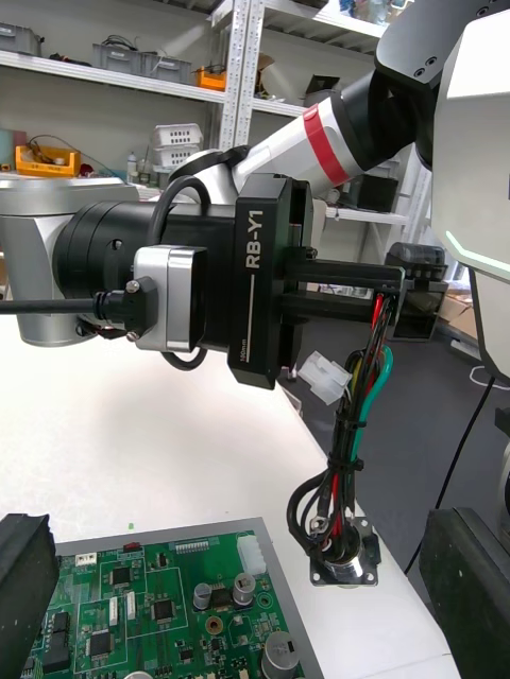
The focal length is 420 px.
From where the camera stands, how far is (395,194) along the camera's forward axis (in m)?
3.694

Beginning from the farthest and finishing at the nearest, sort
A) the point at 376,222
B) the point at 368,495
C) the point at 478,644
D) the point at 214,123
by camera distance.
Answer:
the point at 376,222 → the point at 214,123 → the point at 368,495 → the point at 478,644

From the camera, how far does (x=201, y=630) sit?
0.747 feet

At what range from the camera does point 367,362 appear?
0.596 feet

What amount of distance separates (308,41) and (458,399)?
2807 millimetres

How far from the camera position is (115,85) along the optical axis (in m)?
2.745

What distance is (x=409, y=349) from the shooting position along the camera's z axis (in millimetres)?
3469

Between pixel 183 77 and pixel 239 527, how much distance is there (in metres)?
3.026

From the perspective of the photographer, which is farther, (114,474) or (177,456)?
(177,456)

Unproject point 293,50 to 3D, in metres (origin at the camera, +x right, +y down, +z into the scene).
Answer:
(0.314, -2.140, 3.064)

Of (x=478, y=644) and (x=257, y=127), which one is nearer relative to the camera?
(x=478, y=644)

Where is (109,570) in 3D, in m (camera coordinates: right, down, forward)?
(-0.086, 0.142, 0.252)

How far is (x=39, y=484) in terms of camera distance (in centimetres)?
50.6

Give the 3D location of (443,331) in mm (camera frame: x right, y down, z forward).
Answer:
(1721, -56, 3725)

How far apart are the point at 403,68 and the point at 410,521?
1.783m

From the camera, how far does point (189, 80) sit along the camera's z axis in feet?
8.924

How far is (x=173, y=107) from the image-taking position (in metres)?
2.890

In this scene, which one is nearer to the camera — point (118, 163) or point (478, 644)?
point (478, 644)

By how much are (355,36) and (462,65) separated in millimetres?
3243

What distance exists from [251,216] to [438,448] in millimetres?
2356

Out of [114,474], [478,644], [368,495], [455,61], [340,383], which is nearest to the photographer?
[478,644]

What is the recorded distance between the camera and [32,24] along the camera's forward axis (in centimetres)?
260.6

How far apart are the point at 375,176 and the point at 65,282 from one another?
147.09 inches
